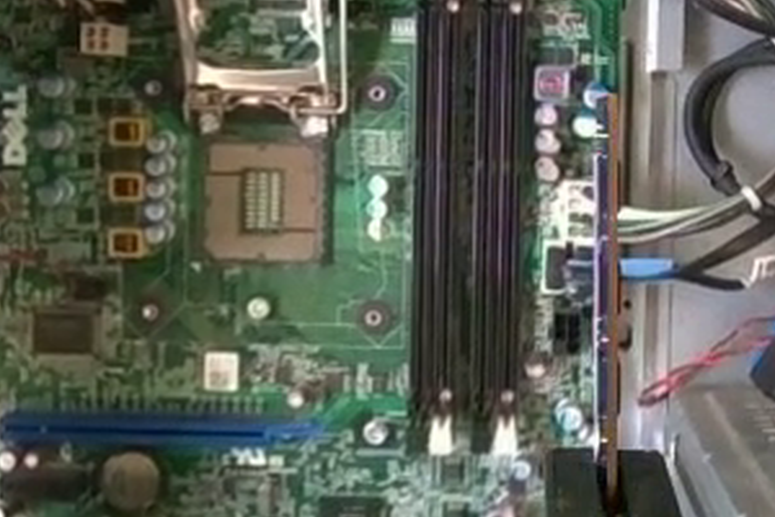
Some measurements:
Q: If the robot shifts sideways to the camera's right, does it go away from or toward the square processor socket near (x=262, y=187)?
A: away from
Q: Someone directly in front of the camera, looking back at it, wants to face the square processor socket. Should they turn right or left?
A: right
